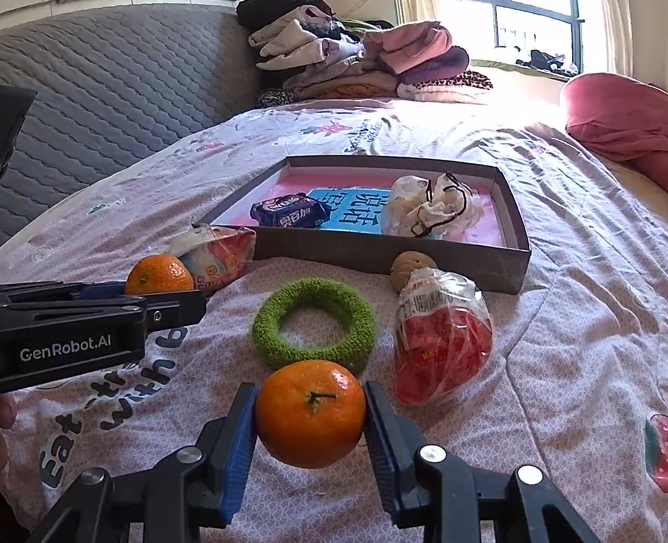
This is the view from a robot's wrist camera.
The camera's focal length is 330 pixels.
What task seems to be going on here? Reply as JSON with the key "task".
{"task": "picking up an orange citrus fruit with each of two grippers"}
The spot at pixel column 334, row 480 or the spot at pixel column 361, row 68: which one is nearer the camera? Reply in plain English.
Should be the spot at pixel column 334, row 480.
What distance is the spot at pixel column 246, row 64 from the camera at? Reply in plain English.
Looks like 48.1 inches.
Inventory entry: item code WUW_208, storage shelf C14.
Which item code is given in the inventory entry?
WUW_208
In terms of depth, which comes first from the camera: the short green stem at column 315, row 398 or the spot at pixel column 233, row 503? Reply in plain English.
The closer one is the spot at pixel column 233, row 503.
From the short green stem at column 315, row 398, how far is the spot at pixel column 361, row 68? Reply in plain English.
roughly 56.0 inches
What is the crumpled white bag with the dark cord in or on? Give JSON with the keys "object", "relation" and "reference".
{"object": "crumpled white bag with dark cord", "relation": "in", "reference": "shallow open box"}
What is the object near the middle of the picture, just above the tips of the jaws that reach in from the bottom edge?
It is a fuzzy green ring.
